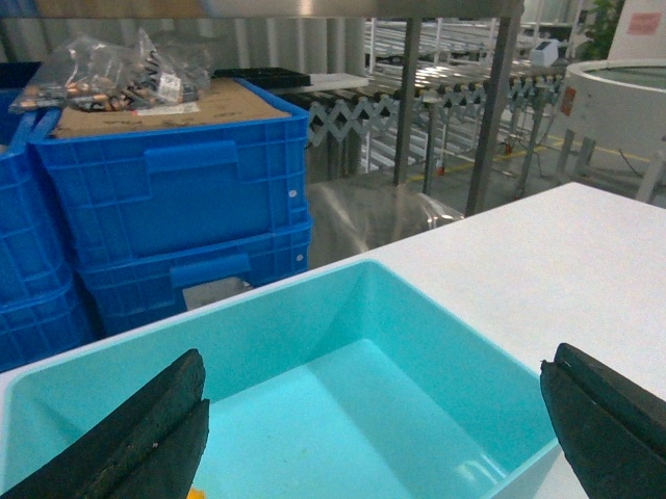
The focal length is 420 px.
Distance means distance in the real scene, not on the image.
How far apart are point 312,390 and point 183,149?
30.6 cm

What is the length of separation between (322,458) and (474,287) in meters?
0.328

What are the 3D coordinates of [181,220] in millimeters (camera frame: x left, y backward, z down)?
(204, -536, -52)

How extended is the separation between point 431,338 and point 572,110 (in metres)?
1.883

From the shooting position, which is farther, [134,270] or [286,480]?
[134,270]

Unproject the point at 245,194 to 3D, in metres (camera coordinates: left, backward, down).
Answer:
(0.129, -0.559, -0.088)

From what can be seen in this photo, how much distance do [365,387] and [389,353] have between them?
0.046m

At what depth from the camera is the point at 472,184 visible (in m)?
1.284

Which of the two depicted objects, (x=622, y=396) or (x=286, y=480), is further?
(x=286, y=480)

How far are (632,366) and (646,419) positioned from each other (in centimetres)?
46.1

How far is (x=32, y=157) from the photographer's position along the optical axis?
440 millimetres

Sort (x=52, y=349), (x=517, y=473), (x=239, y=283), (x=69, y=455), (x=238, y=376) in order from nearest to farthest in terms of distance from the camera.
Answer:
(x=69, y=455), (x=517, y=473), (x=238, y=376), (x=52, y=349), (x=239, y=283)

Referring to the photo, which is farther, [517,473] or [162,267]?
[162,267]

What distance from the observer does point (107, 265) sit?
0.515 metres

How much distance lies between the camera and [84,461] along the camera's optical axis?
0.066 m

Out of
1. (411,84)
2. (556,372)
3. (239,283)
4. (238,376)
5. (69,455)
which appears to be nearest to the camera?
(69,455)

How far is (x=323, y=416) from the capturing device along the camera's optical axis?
38.1cm

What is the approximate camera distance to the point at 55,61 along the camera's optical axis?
0.599 metres

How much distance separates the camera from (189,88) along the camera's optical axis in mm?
684

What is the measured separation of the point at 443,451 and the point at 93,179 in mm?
457

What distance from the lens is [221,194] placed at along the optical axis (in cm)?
54.3

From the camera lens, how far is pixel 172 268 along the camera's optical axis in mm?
546

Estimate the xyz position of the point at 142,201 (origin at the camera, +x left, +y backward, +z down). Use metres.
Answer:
(0.239, -0.501, -0.072)
